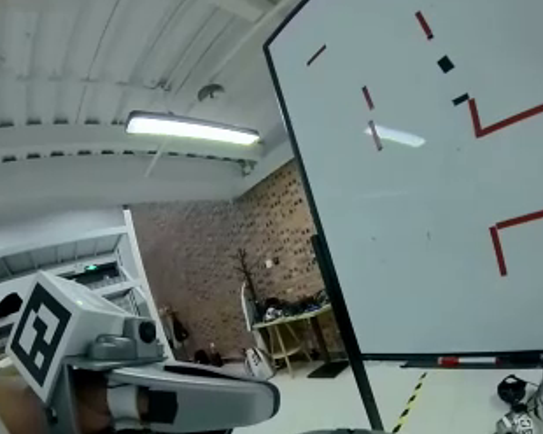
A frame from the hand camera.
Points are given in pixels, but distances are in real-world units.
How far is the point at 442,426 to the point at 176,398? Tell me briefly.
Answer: Looks like 1.733 meters.
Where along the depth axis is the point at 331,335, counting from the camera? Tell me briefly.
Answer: 2.990 meters.
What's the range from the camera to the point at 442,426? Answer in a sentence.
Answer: The point at 442,426 sits about 0.998 meters away.
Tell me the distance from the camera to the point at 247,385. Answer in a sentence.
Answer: The point at 247,385 sits about 0.144 meters away.
